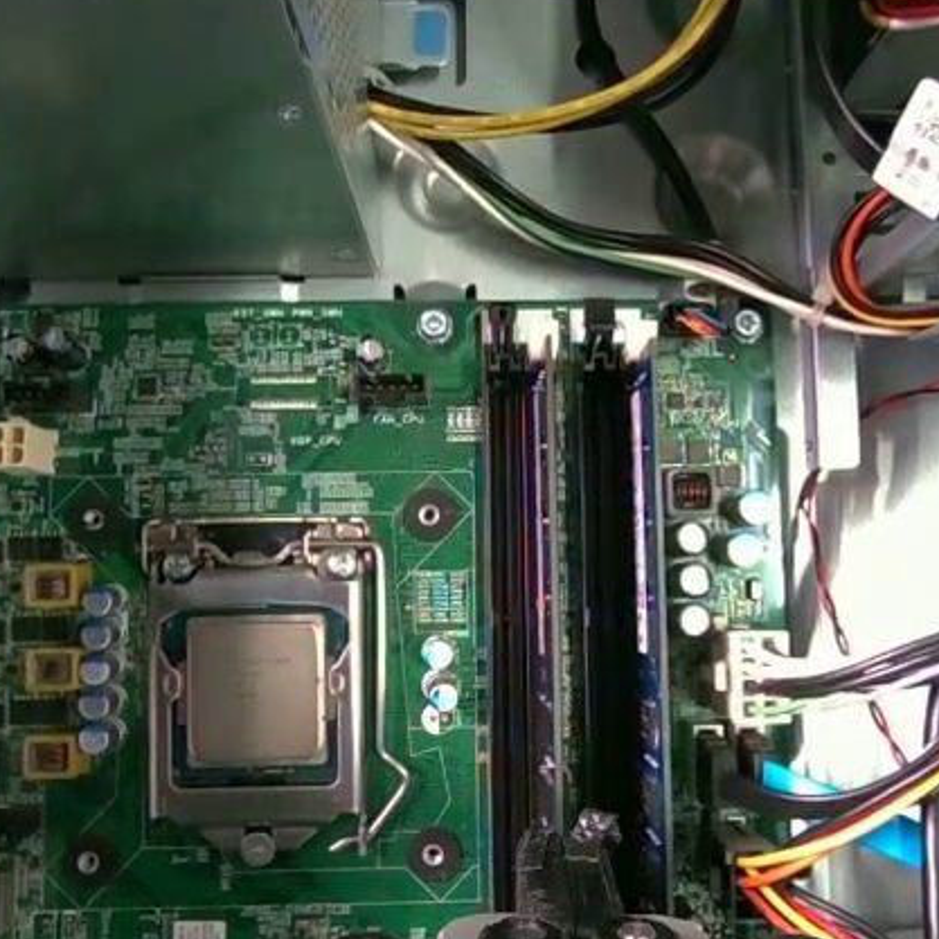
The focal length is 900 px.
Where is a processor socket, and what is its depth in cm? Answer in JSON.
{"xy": [253, 699], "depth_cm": 19.2}
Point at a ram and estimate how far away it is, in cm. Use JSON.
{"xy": [645, 555], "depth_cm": 18.4}
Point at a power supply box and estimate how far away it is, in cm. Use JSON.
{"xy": [64, 127], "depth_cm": 14.3}
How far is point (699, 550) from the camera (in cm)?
19.3
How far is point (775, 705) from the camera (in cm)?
17.7
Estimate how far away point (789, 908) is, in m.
0.166
